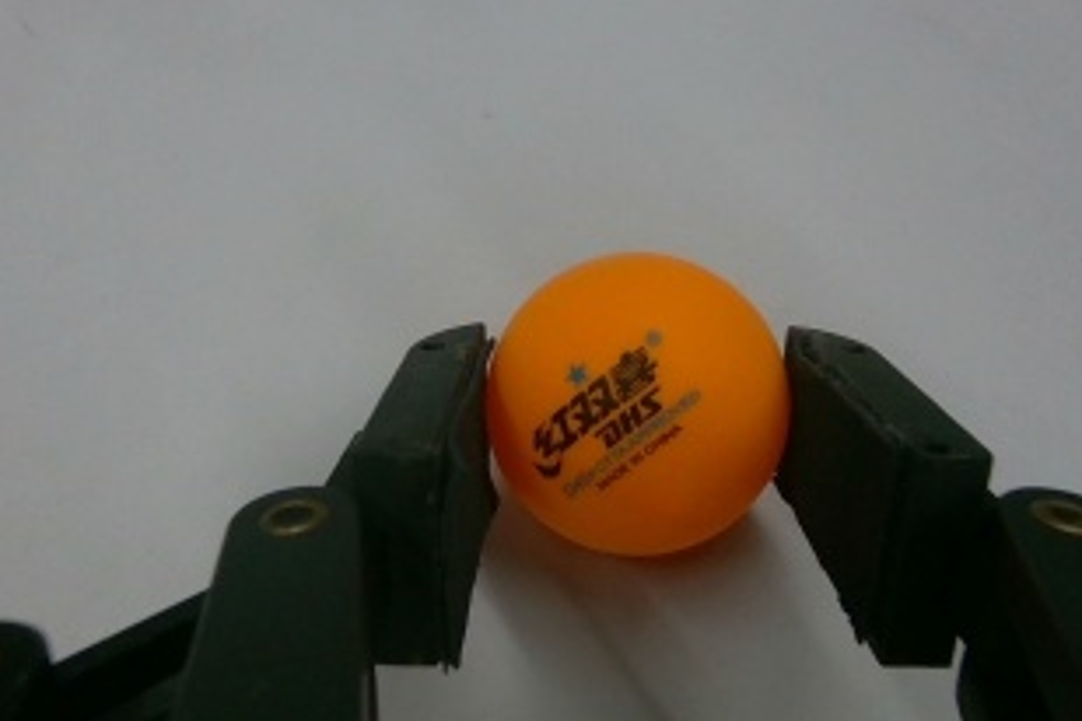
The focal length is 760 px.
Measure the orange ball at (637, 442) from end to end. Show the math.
Actual size ~ 3.2 cm
Opposite edges: (637, 253), (637, 554)
Apparent size = 554 - 253 = 301 px
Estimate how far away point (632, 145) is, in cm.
14.8
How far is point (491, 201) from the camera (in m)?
0.138
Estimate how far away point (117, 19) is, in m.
0.151
